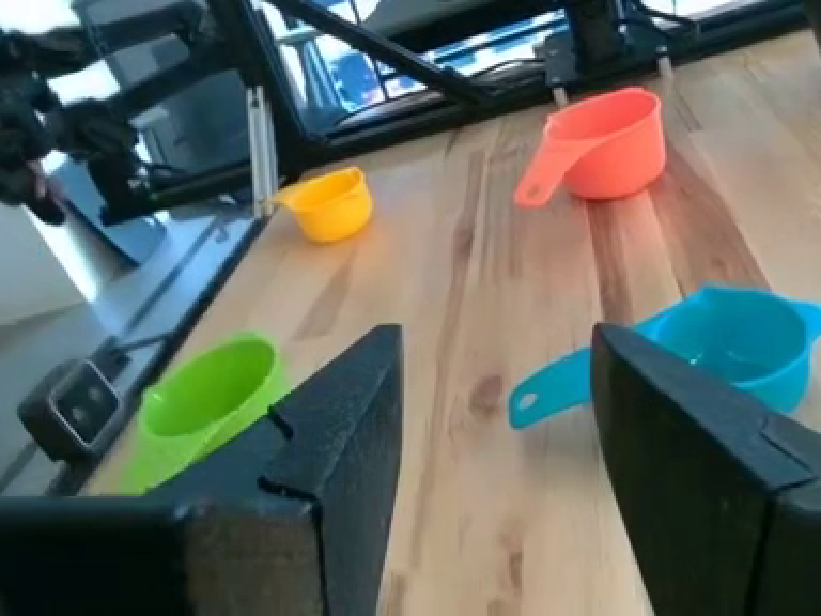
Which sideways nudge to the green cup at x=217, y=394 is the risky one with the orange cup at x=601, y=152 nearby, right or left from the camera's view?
right

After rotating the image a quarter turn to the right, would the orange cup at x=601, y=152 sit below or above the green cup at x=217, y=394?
below

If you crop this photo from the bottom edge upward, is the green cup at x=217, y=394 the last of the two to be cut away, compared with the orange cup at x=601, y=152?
no

